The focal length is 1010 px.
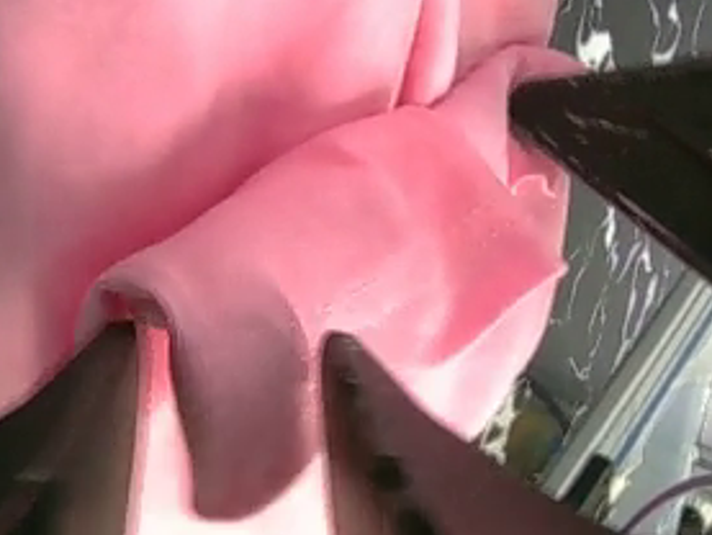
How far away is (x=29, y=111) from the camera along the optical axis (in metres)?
0.14

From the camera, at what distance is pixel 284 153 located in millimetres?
192

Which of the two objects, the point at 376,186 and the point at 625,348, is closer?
the point at 376,186

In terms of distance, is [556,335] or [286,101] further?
[556,335]

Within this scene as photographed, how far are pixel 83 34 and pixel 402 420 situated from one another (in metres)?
0.07

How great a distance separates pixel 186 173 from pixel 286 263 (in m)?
0.03

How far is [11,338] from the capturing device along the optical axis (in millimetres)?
159

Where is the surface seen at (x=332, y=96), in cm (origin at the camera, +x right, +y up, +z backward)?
(-0.5, 3.4, -19.8)

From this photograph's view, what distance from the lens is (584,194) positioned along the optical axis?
399 mm

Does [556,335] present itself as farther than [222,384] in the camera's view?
Yes

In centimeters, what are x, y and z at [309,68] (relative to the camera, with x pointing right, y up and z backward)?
(-0.9, 3.8, -19.0)

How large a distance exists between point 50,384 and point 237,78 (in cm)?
7.4

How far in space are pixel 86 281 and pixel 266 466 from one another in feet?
0.14

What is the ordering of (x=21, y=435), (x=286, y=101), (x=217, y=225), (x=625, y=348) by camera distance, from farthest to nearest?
(x=625, y=348)
(x=286, y=101)
(x=217, y=225)
(x=21, y=435)

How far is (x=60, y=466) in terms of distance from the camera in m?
0.10

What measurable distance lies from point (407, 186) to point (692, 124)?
0.08 m

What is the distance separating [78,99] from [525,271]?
0.11 m

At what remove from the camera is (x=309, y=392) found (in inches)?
6.51

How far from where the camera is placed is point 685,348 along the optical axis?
26.16 inches

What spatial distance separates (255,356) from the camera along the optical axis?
0.511 feet

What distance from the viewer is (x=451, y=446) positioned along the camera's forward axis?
11.3 centimetres

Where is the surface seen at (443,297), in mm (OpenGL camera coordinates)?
(17, -6, -210)

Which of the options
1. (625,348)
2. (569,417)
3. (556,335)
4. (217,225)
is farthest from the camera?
(625,348)
